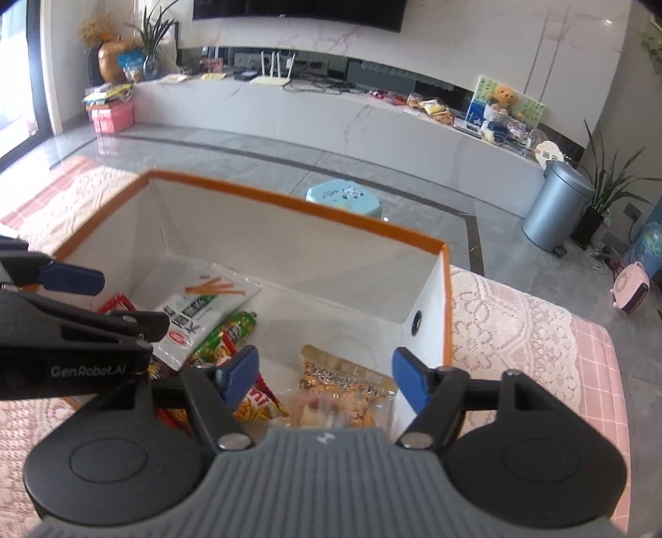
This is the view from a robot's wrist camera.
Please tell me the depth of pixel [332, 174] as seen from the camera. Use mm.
1356 mm
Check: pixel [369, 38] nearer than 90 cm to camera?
no
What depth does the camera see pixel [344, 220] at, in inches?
9.7 in
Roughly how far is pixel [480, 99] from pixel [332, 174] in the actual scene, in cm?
88.5 cm
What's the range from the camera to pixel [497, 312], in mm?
349 mm
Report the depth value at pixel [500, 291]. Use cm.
37.6 cm
